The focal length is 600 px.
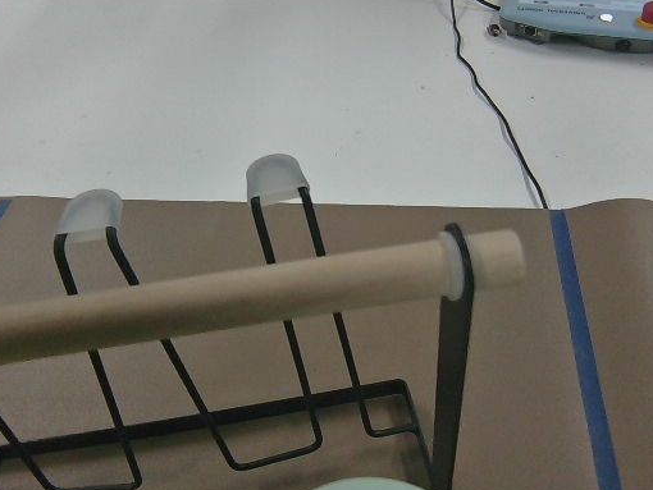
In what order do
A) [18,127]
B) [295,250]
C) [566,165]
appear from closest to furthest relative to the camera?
[295,250] → [566,165] → [18,127]

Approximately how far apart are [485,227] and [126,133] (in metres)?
0.46

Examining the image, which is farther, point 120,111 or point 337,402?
point 120,111

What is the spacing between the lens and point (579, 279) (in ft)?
1.17

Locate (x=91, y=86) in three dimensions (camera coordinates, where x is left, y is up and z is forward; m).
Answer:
(0.300, 0.203, 0.770)

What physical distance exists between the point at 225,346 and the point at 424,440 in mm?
126

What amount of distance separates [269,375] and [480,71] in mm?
524

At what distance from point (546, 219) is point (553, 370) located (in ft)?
0.38

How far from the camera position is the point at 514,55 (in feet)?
2.40

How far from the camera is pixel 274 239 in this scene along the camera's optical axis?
1.317ft

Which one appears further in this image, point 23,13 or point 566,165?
point 23,13

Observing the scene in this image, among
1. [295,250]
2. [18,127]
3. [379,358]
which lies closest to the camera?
[379,358]

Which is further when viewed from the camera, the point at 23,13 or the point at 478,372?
the point at 23,13

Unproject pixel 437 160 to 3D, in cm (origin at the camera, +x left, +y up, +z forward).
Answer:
(-11.3, 8.6, 60.8)

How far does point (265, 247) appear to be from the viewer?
0.683 ft

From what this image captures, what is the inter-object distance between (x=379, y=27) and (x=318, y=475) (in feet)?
2.19

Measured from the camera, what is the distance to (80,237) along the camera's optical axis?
191mm

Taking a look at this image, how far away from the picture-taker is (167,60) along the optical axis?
0.80m

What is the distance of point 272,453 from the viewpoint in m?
0.29

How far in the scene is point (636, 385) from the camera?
0.31 meters

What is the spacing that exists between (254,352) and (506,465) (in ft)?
0.48

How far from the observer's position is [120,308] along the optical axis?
140mm

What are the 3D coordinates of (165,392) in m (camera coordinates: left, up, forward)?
(0.088, -0.081, 0.324)
